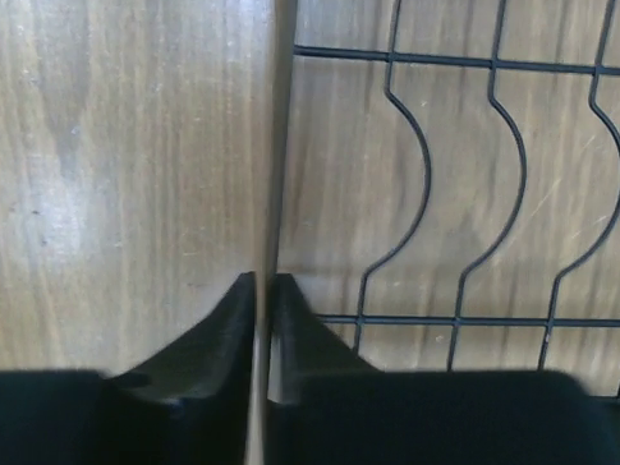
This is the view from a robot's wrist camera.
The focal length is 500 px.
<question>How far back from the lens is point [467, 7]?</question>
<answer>6.9in</answer>
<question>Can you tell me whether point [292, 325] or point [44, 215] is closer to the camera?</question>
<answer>point [292, 325]</answer>
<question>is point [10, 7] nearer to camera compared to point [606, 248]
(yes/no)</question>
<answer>yes</answer>
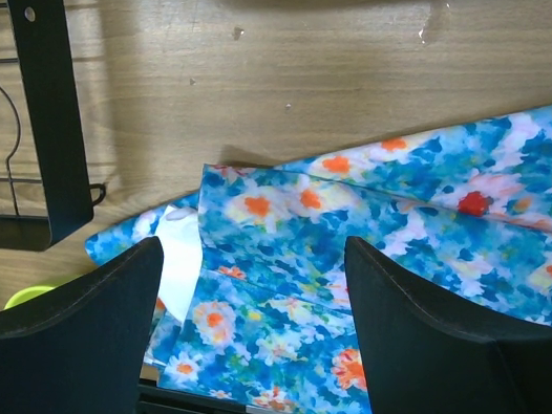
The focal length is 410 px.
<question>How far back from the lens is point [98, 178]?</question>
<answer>13.1in</answer>
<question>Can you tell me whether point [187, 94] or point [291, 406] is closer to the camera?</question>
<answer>point [187, 94]</answer>
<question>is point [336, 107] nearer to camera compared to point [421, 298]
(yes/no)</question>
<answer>no</answer>
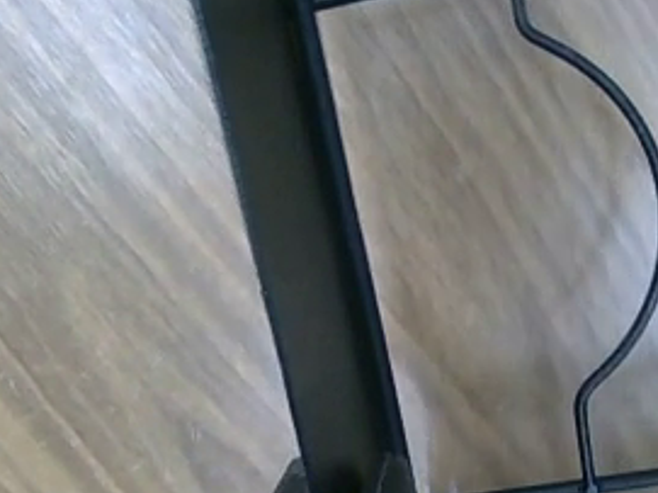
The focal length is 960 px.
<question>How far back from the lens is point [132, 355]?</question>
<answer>7.9in</answer>
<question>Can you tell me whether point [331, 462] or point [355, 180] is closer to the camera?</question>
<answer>point [331, 462]</answer>
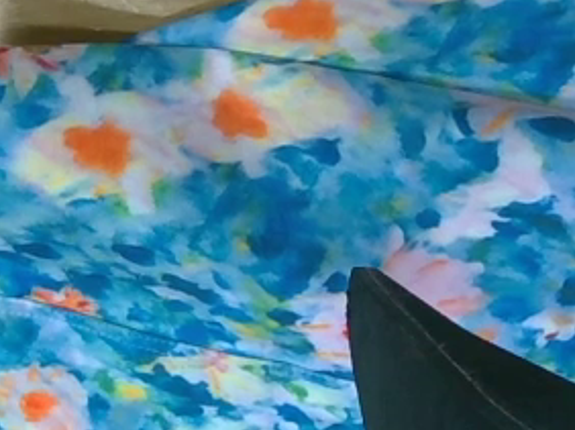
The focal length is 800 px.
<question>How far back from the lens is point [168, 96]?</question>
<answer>8.1in</answer>
